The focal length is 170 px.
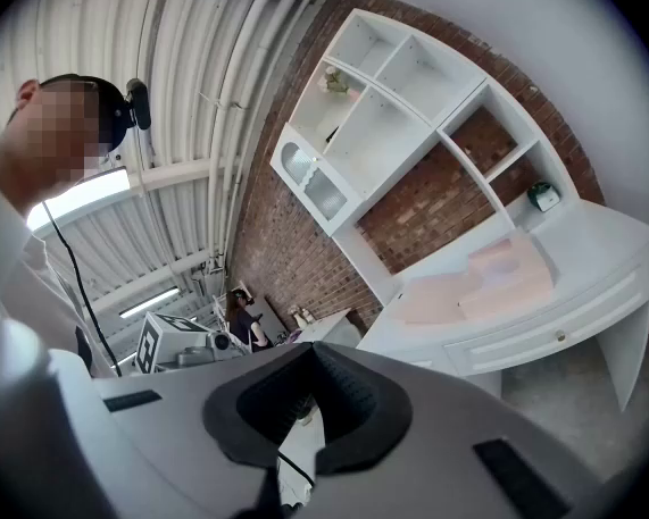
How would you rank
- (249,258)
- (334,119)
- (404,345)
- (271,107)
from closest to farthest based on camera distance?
(404,345)
(334,119)
(271,107)
(249,258)

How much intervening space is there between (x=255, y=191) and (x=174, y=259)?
210.2 cm

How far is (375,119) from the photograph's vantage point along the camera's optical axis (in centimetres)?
75.3

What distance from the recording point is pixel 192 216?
6.765 feet

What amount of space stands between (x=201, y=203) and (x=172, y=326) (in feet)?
8.518

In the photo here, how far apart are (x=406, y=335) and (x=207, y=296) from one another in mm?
4697

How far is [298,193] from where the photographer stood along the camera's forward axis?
0.981 m

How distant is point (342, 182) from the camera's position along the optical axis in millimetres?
778

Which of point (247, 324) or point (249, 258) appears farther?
point (249, 258)

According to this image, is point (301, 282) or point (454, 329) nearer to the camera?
point (454, 329)

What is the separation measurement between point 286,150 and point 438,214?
3.062ft

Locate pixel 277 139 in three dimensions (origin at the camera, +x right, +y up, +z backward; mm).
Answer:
(-403, 1081, -1316)

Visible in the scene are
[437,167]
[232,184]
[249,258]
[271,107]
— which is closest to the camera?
[437,167]

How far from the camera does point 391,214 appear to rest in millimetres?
1010

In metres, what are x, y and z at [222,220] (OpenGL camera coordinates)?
(-1.365, 0.523, -2.046)

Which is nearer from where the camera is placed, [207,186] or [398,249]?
[398,249]

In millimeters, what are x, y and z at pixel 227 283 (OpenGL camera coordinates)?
(-2329, -580, -3759)

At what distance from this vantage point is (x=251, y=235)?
2.233 metres

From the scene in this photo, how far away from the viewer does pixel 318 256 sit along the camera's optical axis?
1.558 metres

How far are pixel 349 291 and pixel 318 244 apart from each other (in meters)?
0.489

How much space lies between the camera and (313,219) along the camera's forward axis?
4.692 feet

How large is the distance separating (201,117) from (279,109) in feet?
2.551

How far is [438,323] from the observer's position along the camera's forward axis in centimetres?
46.7
